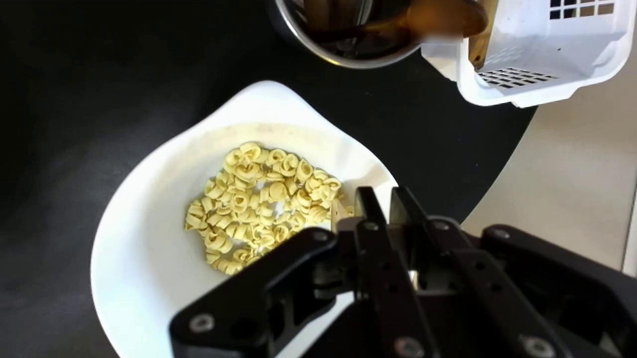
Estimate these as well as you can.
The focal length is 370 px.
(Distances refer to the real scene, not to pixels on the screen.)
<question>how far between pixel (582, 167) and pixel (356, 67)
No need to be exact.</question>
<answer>That's roughly 51 centimeters.</answer>
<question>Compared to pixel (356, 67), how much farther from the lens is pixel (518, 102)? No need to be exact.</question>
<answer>Around 10 centimeters, I think.</answer>
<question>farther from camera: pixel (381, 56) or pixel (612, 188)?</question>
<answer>I think pixel (612, 188).</answer>
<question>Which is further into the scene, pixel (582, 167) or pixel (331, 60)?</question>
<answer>Pixel (582, 167), I'd say.</answer>
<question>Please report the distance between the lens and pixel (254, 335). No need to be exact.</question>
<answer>Around 9 centimeters.</answer>
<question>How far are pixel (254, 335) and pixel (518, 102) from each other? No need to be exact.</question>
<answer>roughly 39 centimeters</answer>
